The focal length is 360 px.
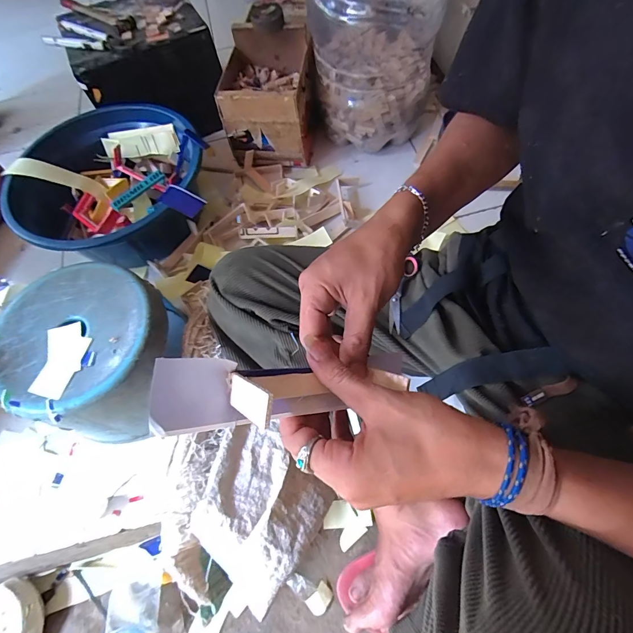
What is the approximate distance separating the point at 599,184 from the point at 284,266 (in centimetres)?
35.8

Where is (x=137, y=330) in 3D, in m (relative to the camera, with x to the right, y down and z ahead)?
(-0.237, 0.019, 0.478)

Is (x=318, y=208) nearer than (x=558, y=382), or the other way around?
(x=558, y=382)

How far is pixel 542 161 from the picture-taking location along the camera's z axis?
0.276 metres

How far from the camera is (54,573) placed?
0.589m

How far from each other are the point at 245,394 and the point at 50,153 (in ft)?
2.583

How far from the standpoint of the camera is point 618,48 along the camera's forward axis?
0.195m

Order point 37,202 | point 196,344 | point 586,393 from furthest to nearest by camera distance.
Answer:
point 37,202, point 196,344, point 586,393

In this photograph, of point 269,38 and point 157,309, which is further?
point 269,38

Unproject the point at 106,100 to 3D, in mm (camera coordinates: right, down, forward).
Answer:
(-431, -445, 747)

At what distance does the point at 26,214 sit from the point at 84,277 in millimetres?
315

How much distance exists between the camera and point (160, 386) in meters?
0.190

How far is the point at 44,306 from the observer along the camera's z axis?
1.666ft

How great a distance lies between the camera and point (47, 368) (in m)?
0.460

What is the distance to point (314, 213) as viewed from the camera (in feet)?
2.401

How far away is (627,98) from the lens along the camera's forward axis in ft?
0.650

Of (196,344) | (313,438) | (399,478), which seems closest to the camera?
(399,478)

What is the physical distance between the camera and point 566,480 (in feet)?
0.629

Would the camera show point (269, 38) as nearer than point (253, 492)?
No

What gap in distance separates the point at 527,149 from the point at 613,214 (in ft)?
0.282

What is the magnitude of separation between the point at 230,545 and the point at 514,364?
1.228 feet

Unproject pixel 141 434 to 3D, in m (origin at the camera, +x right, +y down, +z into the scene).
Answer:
(-0.274, 0.184, 0.564)

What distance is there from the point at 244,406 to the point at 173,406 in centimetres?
3.7
